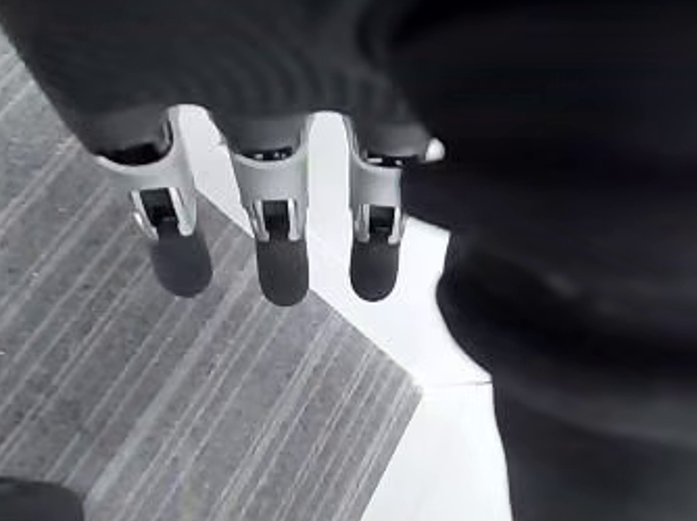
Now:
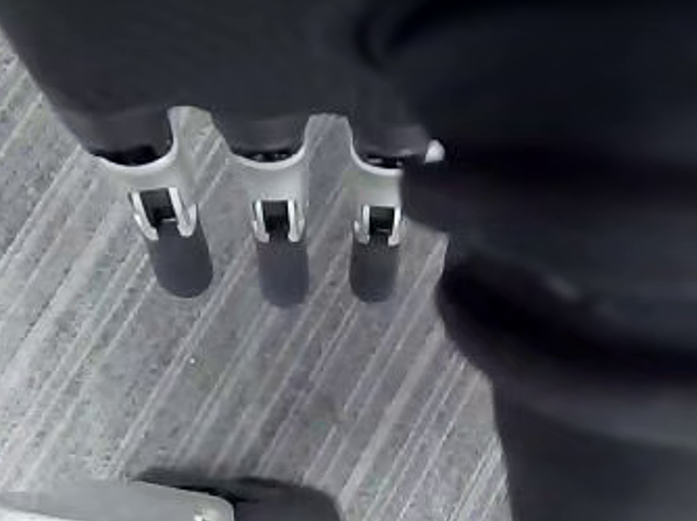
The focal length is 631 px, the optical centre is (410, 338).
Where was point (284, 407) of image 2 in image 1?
[19, 411]
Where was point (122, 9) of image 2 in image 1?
on the gripper
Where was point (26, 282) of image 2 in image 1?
out of view
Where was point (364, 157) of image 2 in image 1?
on the gripper
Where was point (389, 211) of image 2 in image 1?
on the gripper
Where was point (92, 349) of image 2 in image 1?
out of view
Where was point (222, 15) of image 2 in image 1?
on the gripper
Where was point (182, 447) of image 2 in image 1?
out of view
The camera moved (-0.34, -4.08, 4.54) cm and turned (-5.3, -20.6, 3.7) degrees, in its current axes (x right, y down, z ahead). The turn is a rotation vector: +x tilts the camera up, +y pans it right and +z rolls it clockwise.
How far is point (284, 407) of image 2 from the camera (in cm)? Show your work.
In image 1: (19, 411)
Lens distortion: small
With the camera's turn undone = (19, 411) rotated by (5.3, 20.6, -3.7) degrees = (290, 361)
Parallax in y = 361 − 407 = -46 px
Pixels from centre = 361 − 338 = 23 px
Depth = (focal length × move down − pixels from centre × move ahead) / parallax = (631 × (-4.08) − 23 × 4.54) / (-46) = (-2574.48 − 104.42) / (-46) = -2678.9 / (-46) = 58.2 cm
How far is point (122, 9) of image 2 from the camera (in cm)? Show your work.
In image 1: it moves with the camera, so can't triangulate
Depth ≈ 6.3 cm
